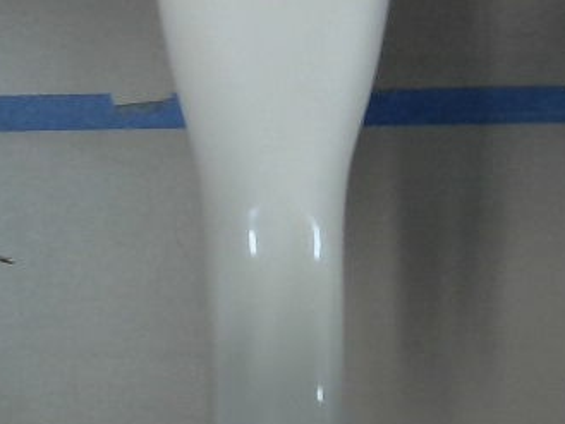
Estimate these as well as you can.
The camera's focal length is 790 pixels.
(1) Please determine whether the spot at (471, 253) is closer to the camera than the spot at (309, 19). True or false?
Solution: false
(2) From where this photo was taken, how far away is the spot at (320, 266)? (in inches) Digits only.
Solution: 4.8
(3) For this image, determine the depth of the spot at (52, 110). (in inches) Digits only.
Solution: 8.2
